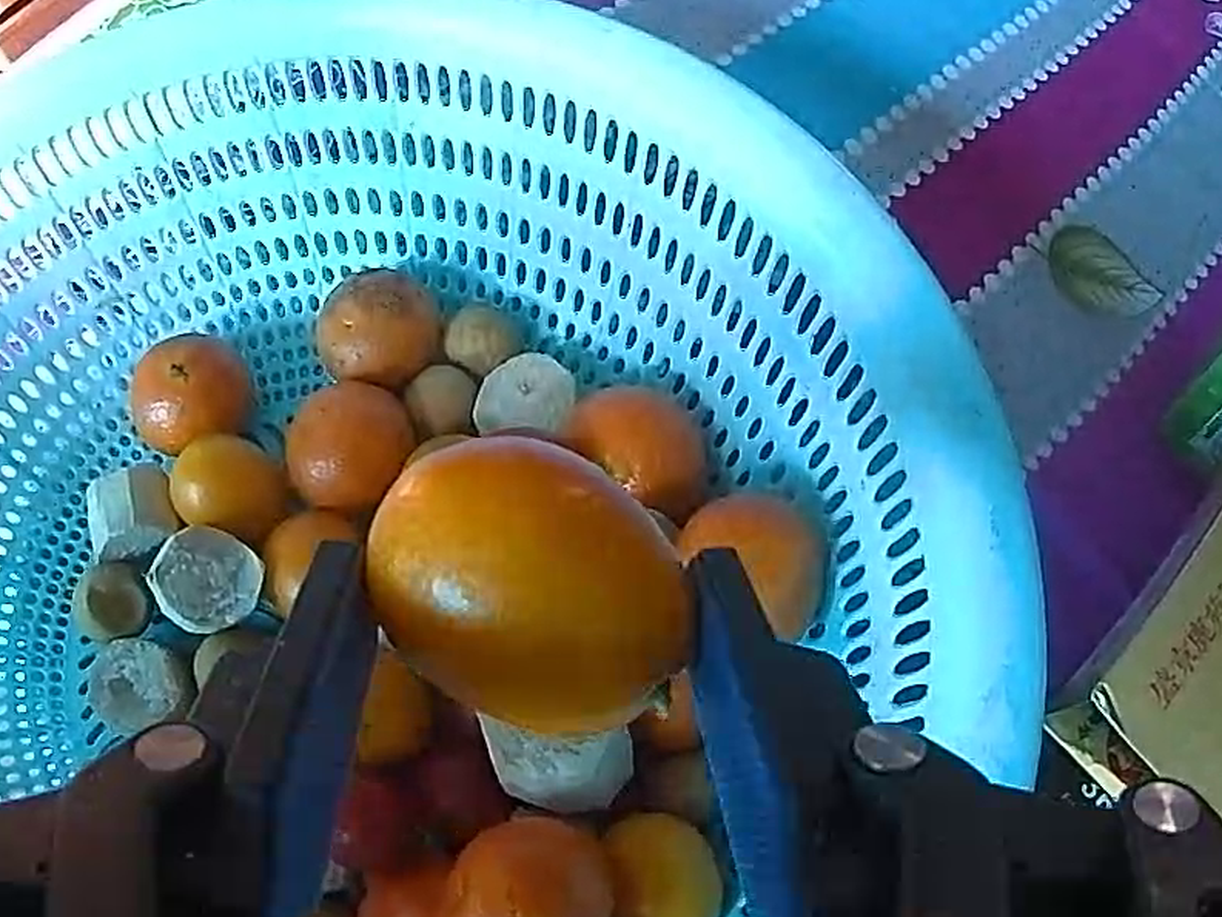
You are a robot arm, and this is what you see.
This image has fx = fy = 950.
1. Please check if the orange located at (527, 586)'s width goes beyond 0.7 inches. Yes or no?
yes
